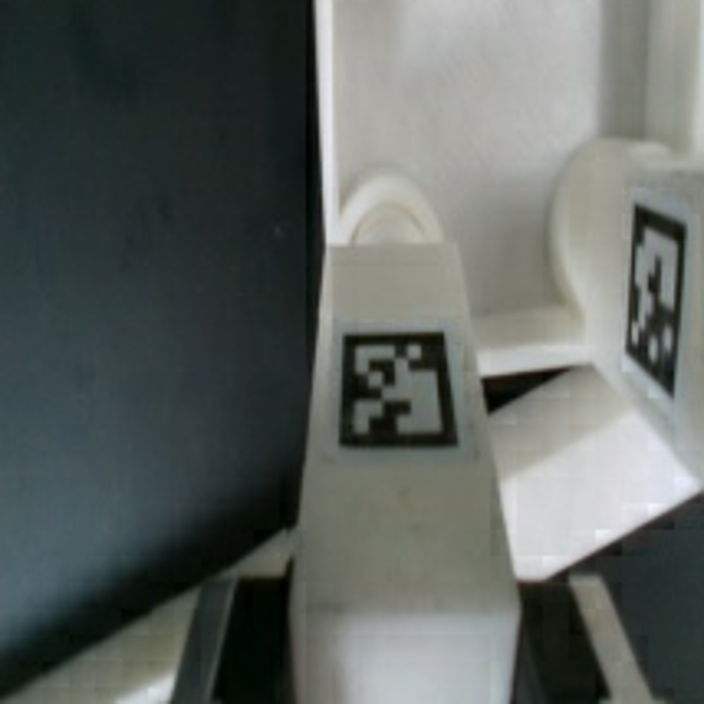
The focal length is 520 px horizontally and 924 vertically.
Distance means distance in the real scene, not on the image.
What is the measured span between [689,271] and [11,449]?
198 mm

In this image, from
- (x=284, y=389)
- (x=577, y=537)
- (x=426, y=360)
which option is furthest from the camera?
(x=284, y=389)

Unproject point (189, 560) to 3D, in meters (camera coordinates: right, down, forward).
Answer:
(-0.057, 0.041, 0.183)

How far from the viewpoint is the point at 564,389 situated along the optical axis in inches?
6.08

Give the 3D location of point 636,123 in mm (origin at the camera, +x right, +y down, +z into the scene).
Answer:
(86, -39, 155)

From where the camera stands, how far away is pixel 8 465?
0.179 meters

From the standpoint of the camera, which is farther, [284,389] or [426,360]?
[284,389]

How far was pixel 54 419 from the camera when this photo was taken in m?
0.176

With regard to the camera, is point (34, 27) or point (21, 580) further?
point (21, 580)

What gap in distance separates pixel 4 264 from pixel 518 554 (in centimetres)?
16.7

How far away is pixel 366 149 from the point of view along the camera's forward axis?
15.8 cm

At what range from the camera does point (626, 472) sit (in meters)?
0.143

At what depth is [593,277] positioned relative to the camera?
0.442 feet

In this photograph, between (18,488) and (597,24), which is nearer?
(597,24)

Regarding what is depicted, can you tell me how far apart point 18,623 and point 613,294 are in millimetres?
202

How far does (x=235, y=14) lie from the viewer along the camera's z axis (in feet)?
0.514

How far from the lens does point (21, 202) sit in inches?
6.55

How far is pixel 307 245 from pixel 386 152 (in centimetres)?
3.0

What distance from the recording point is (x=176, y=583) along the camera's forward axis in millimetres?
185

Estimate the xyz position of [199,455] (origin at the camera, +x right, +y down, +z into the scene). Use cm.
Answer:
(-5.2, 2.0, 17.7)

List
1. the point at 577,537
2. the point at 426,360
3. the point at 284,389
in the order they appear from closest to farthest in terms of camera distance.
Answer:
the point at 426,360 < the point at 577,537 < the point at 284,389

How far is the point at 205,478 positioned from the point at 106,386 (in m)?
0.036

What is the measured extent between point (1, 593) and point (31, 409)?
4.2 centimetres
